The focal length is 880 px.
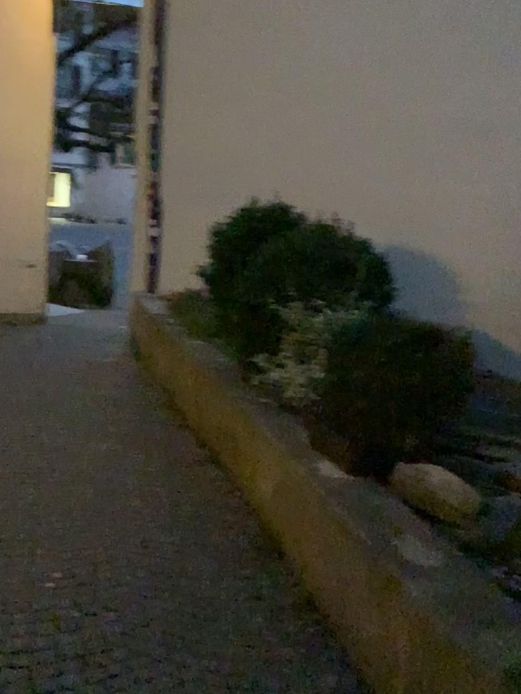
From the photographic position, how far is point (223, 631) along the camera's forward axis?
298 centimetres

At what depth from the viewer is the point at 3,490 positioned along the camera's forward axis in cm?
425

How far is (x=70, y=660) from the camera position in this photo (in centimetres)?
275

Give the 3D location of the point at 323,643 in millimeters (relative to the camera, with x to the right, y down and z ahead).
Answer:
(202, 959, 2900)

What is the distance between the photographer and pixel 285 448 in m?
3.79

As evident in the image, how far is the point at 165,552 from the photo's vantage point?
11.9 ft

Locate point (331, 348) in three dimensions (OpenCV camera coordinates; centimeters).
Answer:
(32, 1, 398)

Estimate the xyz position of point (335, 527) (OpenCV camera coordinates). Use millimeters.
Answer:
(258, 621, 3072)

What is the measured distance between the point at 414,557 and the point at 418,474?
62 centimetres

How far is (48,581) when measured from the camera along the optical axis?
3.31m

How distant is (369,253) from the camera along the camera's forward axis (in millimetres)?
4969

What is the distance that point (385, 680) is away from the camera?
2508 mm

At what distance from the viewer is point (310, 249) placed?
16.3ft
